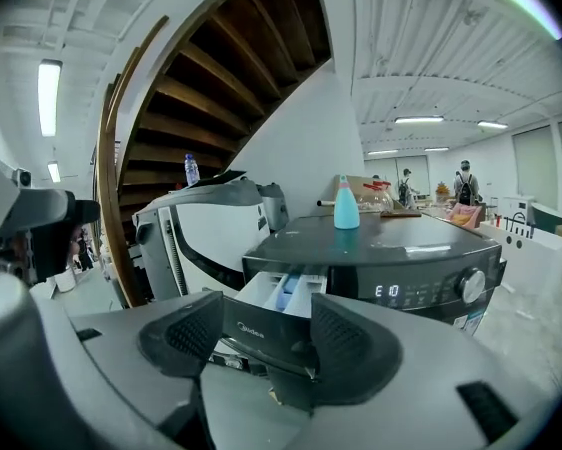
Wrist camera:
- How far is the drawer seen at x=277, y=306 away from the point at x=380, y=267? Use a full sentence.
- The actual distance between the drawer seen at x=277, y=306 and the point at x=380, y=267 is close to 0.195 m.
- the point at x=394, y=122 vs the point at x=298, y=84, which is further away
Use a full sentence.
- From the camera's viewpoint, the farther of the point at x=394, y=122 and the point at x=298, y=84 is the point at x=394, y=122.
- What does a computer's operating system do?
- It manages the computer's hardware and lets other programs run on it.
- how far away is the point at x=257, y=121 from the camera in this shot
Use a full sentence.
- Along the camera's viewing axis, the point at x=257, y=121 is 1.599 m out.
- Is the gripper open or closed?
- It is open.
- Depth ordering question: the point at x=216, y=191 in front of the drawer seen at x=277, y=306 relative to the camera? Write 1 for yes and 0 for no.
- 0
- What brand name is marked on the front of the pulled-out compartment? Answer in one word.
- Midea
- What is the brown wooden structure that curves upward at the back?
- It is a curved wooden staircase.
